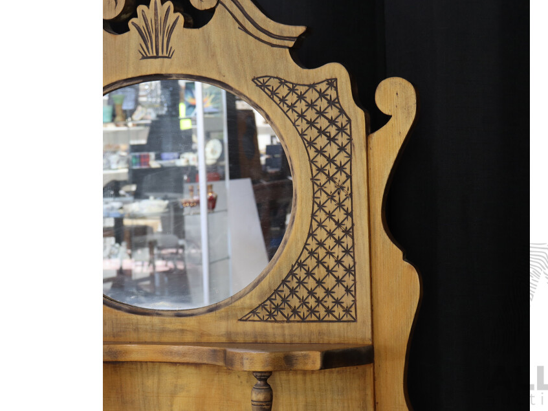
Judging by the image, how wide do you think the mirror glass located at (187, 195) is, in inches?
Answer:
Approx. 12.3 in.
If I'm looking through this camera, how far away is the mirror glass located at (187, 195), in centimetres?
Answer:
Approx. 114.3 cm.
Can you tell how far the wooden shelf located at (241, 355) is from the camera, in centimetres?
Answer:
Approx. 104.7 cm.
